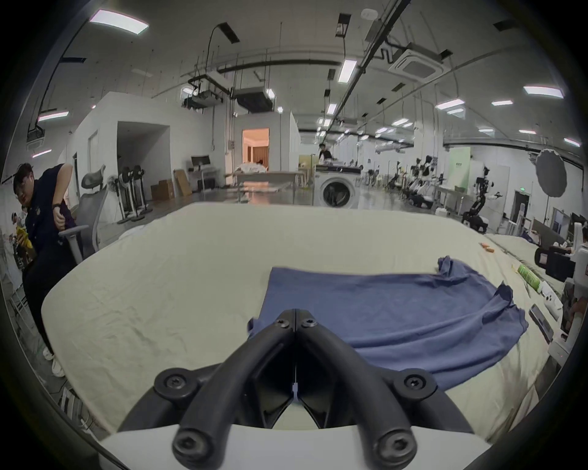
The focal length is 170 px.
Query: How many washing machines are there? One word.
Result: One
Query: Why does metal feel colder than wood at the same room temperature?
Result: Metal conducts heat away from your skin faster than wood does.
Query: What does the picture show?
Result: It shows a robot gripper in front of a blue cloth on a pale-covered table in a large lab-like room.
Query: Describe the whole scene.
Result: A blue cloth lies partly crumpled on a large table with a pale cover, with dark gripper fingers in the foreground. Behind it is a big open workspace with white walls, ceiling lights and exposed ducts. A person in dark clothing stands by an office chair on the left, and a front-loading washing machine is in the background.
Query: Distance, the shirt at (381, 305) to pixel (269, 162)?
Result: 7.11 m
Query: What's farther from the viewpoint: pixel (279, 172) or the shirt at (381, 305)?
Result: pixel (279, 172)
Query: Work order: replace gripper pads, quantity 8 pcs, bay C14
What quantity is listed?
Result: The listed quantity is 8 pcs.
